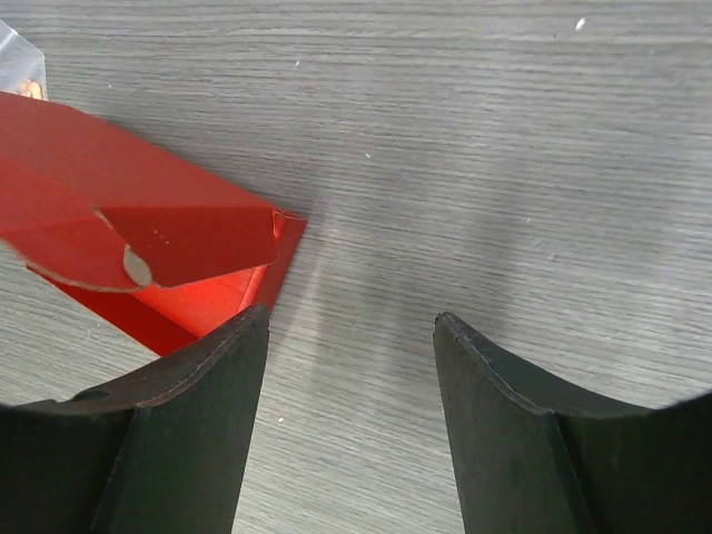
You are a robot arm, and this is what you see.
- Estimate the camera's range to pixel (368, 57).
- 18.2 centimeters
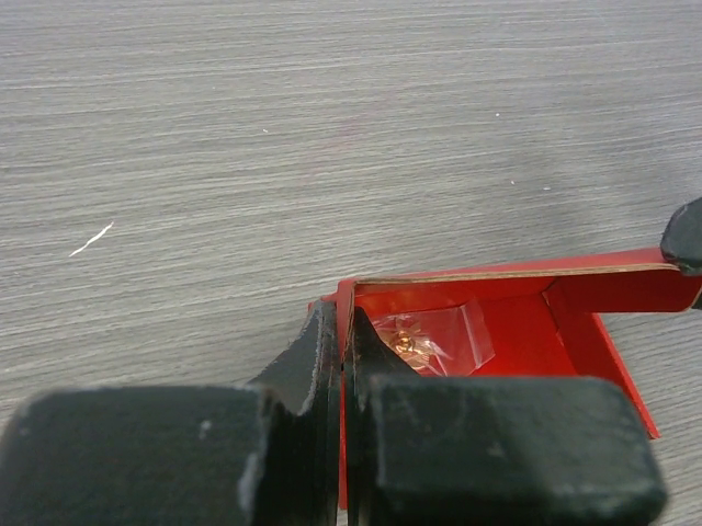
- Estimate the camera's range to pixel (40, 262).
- 20.5 centimeters
